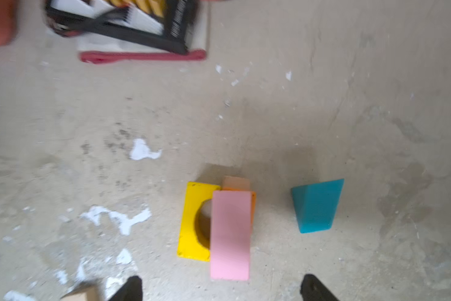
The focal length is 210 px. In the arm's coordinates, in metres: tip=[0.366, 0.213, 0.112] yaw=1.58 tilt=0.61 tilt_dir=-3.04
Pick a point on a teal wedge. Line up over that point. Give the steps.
Teal wedge: pixel (317, 207)
Where the gripper would land: (222, 256)
Gap right in the image ≈ 0.078 m
Gap up in the image ≈ 0.032 m
Image right, in the arm's axes = (cos(yaw), sin(yaw)) = (cos(1.58), sin(1.58)) = (-0.009, 1.000)
Image up, in the arm's axes = (-sin(yaw), cos(yaw)) = (-1.000, -0.009)
Move = gap right · image right + gap up · image up = 0.078 · (-0.009, 1.000) + 0.032 · (-1.000, -0.009) = (-0.033, 0.078) m
Target = tip + move = (0.366, 0.213) + (-0.033, 0.078) = (0.333, 0.291) m
Distance to move = √((-0.033)² + 0.078²) = 0.085 m
Lined up to begin with (within 0.02 m)? 0.085 ≥ 0.02, so no
